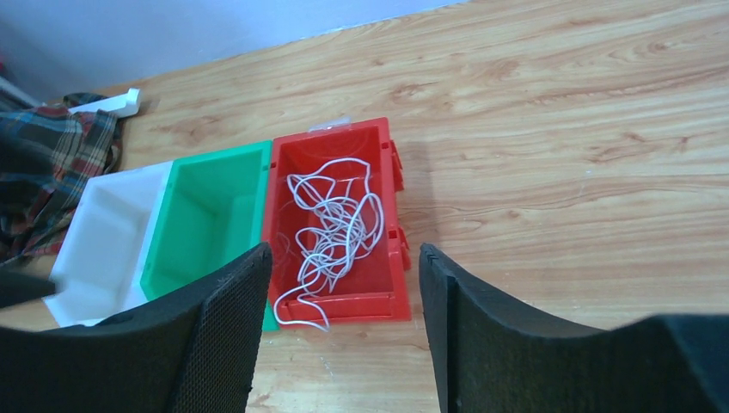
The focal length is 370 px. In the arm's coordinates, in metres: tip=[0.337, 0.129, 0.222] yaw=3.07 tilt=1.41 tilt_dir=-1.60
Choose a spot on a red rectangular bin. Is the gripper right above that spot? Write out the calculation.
Red rectangular bin: pixel (368, 297)
Spot straight below the gripper: (420, 344)
Error right in the picture ≈ -0.035 m
Error up in the picture ≈ 0.032 m
Picture right, in the arm's axes = (cos(yaw), sin(yaw)) = (cos(3.07), sin(3.07)) = (-0.997, 0.072)
Picture up, in the arm's axes = (-sin(yaw), cos(yaw)) = (-0.072, -0.997)
Move = error right · picture right + error up · picture up = -0.035 · (-0.997, 0.072) + 0.032 · (-0.072, -0.997) = (0.033, -0.034) m
Target = tip + move = (0.337, 0.129) + (0.033, -0.034) = (0.370, 0.095) m
Length of the move = √(0.033² + (-0.034)²) = 0.047 m
Lined up (within 0.02 m)? 0.047 ≥ 0.02, so no
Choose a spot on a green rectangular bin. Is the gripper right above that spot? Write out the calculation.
Green rectangular bin: pixel (213, 200)
Spot straight below the gripper: (420, 344)
Error right in the picture ≈ -0.233 m
Error up in the picture ≈ 0.172 m
Picture right, in the arm's axes = (cos(yaw), sin(yaw)) = (cos(3.07), sin(3.07)) = (-0.997, 0.072)
Picture up, in the arm's axes = (-sin(yaw), cos(yaw)) = (-0.072, -0.997)
Move = error right · picture right + error up · picture up = -0.233 · (-0.997, 0.072) + 0.172 · (-0.072, -0.997) = (0.220, -0.188) m
Target = tip + move = (0.337, 0.129) + (0.220, -0.188) = (0.557, -0.059) m
Length of the move = √(0.220² + (-0.188)²) = 0.289 m
Lined up (within 0.02 m)? 0.289 ≥ 0.02, so no
